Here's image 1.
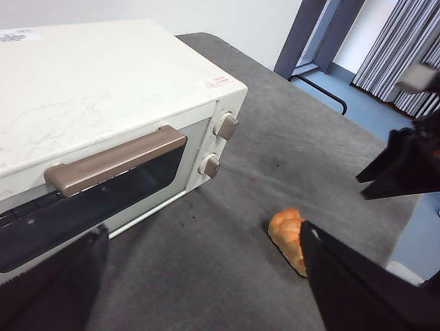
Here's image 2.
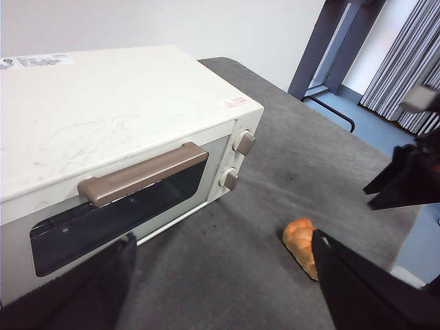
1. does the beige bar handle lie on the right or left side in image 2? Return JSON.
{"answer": "left"}
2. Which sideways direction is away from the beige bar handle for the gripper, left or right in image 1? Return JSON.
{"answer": "right"}
